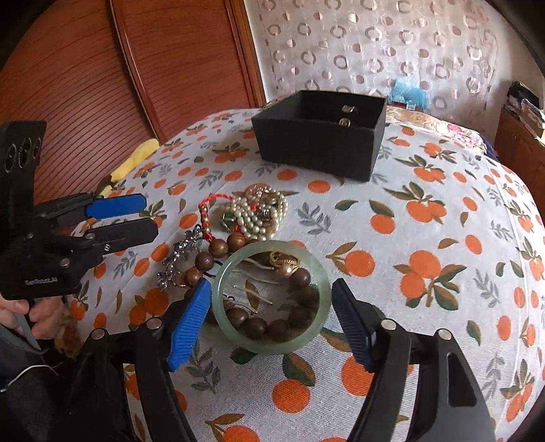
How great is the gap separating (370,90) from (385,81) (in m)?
0.178

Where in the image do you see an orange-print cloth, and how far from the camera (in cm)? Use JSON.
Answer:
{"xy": [425, 218], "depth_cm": 14.6}

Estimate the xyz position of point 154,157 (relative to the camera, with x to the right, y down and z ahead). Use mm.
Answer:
(-224, -139, 342)

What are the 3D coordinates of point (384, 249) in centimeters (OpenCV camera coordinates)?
(8.3, 1.4, 13.8)

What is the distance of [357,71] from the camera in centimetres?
138.8

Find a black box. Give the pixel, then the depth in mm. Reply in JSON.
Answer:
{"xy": [320, 142], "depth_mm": 181}

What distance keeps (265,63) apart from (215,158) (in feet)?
7.256

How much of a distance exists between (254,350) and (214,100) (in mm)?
1190

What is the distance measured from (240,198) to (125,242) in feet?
0.357

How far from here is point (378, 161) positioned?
206mm

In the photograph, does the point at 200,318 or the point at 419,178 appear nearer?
the point at 200,318

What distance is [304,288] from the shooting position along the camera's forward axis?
0.401ft

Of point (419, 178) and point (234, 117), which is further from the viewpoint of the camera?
point (234, 117)

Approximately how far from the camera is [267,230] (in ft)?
0.538

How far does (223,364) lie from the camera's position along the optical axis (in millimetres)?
107

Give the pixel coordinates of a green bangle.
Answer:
(272, 346)

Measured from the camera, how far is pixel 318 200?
0.182 metres

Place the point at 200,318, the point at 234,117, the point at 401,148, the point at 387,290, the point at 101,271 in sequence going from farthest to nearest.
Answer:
the point at 234,117 > the point at 401,148 > the point at 101,271 > the point at 387,290 > the point at 200,318

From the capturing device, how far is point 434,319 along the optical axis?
0.096m

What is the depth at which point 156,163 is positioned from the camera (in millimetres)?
319
